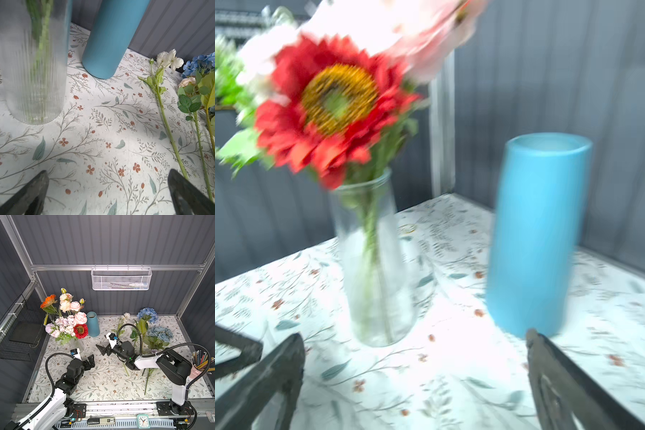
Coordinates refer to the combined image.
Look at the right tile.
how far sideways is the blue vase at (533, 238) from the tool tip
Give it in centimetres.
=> It's 11.7 centimetres right.
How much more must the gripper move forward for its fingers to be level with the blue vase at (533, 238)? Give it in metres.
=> About 0.137 metres along the axis.
